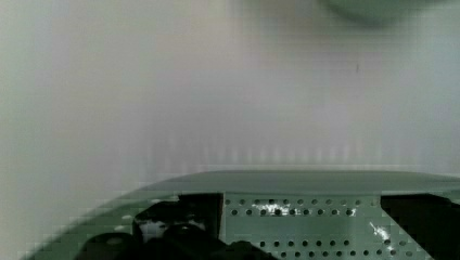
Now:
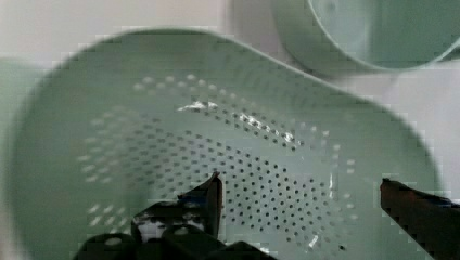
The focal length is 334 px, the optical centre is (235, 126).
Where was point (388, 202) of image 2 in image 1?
moved
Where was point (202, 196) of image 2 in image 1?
on the gripper
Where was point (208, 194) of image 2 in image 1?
on the gripper
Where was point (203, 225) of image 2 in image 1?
on the gripper
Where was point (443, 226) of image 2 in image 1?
on the gripper
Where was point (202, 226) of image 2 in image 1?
on the gripper
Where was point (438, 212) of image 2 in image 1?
on the gripper
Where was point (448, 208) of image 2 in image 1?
on the gripper
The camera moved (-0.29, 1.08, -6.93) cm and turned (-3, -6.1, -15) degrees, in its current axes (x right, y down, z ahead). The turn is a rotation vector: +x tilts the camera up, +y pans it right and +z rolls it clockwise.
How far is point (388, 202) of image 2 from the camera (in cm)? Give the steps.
Same point in image 1: it moved, so can't triangulate
Estimated depth: about 15.9 cm
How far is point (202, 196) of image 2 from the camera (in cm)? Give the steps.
Same point in image 1: it moves with the camera, so can't triangulate
Estimated depth: about 13.2 cm
